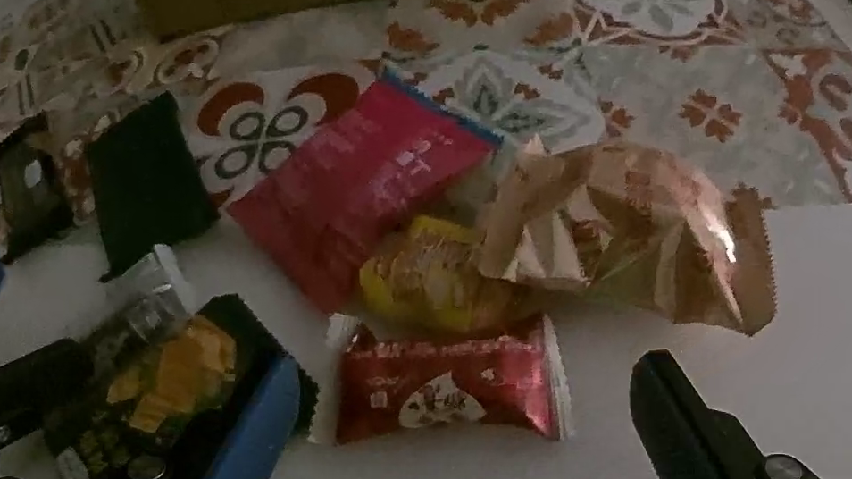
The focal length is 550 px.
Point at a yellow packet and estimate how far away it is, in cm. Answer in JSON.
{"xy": [430, 278], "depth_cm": 14.6}
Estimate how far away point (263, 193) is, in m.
0.172
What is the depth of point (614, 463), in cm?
12.7
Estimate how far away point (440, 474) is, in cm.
12.9
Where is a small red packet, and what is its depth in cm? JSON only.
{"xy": [446, 389], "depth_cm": 12.4}
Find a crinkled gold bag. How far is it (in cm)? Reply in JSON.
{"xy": [635, 232], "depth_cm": 13.4}
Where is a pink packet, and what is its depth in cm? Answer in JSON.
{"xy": [359, 189], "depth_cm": 16.1}
